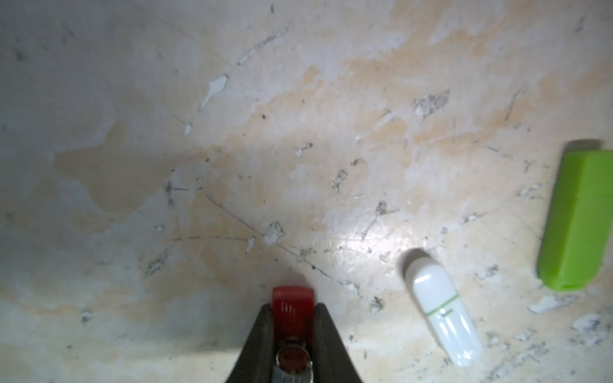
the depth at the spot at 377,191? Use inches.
3.3
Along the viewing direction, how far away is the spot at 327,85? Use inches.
3.0
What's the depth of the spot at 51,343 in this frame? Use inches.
3.6
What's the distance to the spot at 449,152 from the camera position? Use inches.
3.3
